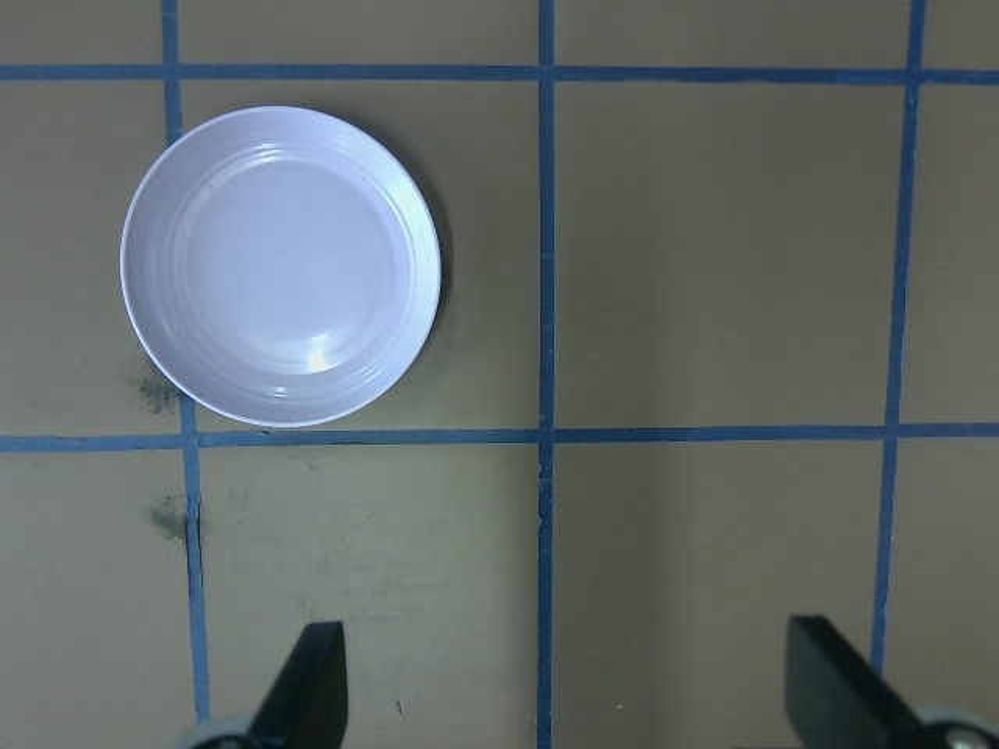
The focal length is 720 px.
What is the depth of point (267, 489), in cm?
49.1
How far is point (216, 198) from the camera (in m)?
0.464
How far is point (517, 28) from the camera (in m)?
0.465
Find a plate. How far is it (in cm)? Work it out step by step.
Position in the image: (281, 266)
Edges: (248, 108), (312, 425)
Size in the image = √((312 − 248)² + (425 − 108)²) = 323 px
Physical size ≈ 20.0 cm
Depth = focal length × physical size ÷ size in the image = 720 × 20.0 ÷ 323 = 44.6 cm
